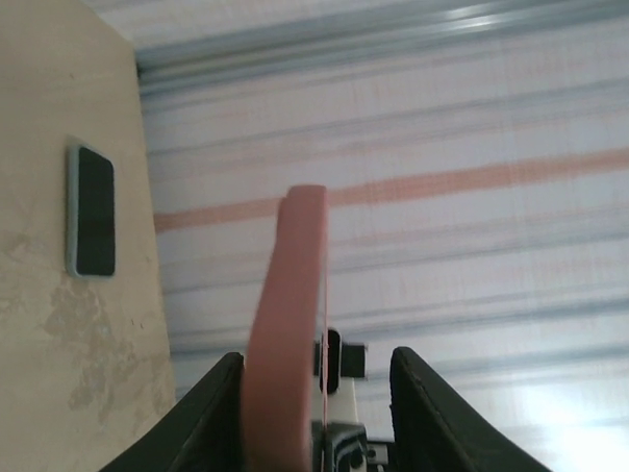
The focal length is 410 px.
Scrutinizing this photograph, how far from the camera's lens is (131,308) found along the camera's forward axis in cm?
53.2

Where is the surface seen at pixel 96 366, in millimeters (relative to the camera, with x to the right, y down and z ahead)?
(-243, 145, 448)

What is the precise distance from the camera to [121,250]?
52.4 centimetres

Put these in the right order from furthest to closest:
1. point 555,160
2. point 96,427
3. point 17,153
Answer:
point 555,160
point 96,427
point 17,153

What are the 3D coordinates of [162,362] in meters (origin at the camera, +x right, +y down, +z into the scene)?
(-0.223, 0.186, 0.597)

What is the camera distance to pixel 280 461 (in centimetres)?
7.2

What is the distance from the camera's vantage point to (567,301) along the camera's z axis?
2.103ft

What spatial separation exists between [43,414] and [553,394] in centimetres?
69.1

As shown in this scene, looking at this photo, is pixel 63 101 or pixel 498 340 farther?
pixel 498 340

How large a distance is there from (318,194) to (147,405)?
0.544m

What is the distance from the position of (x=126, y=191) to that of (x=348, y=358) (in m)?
0.425

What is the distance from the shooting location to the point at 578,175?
635 mm

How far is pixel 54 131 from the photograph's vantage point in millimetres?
426

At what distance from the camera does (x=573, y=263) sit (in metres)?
0.639

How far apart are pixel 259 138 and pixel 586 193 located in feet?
1.739

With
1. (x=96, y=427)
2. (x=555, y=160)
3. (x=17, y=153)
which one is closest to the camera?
(x=17, y=153)

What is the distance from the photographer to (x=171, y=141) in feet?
2.249

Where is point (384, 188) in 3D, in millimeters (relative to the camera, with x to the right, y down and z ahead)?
(114, -78, 660)

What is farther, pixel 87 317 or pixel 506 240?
pixel 506 240

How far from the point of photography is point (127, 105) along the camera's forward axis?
582 millimetres

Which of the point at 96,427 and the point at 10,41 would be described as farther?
the point at 96,427

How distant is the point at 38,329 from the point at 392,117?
552 mm

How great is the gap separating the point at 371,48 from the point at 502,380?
1.884 ft
